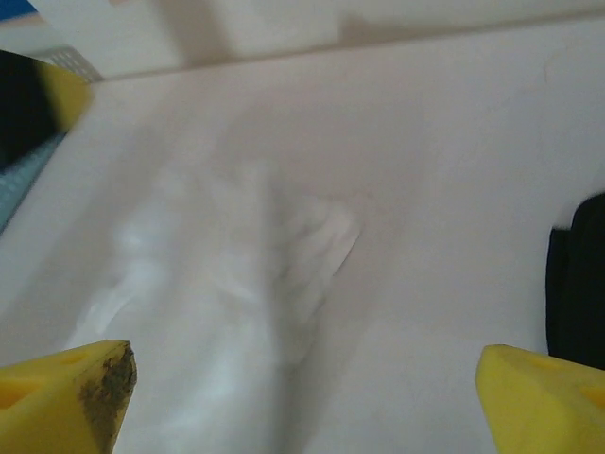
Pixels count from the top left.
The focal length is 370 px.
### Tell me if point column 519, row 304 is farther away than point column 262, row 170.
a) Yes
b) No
b) No

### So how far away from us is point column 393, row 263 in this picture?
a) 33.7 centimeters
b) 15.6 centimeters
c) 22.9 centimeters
a) 33.7 centimeters

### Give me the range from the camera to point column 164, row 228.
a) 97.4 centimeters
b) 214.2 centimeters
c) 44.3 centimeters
c) 44.3 centimeters

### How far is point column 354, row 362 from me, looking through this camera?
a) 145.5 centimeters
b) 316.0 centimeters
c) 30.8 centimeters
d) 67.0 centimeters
c) 30.8 centimeters

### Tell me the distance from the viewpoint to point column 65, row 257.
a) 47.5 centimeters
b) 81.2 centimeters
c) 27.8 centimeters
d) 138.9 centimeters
a) 47.5 centimeters

